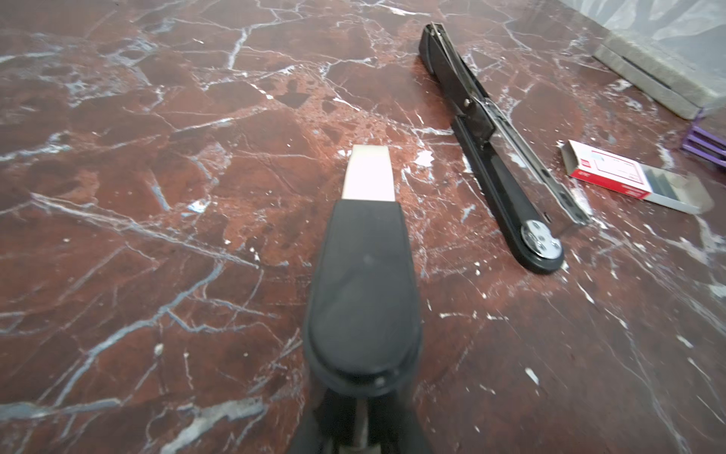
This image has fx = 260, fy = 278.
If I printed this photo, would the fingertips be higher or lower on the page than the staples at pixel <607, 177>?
In the photo, the fingertips appear lower than the staples at pixel <607, 177>.

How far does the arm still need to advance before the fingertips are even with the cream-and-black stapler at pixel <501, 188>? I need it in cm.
Something like 13 cm.

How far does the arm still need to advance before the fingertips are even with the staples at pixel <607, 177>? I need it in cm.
Something like 16 cm.

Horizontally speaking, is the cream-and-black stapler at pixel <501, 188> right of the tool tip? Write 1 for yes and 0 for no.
1

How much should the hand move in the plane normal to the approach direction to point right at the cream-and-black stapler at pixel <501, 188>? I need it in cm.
Move 11 cm right and 2 cm up.

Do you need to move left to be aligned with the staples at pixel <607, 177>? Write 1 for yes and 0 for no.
0

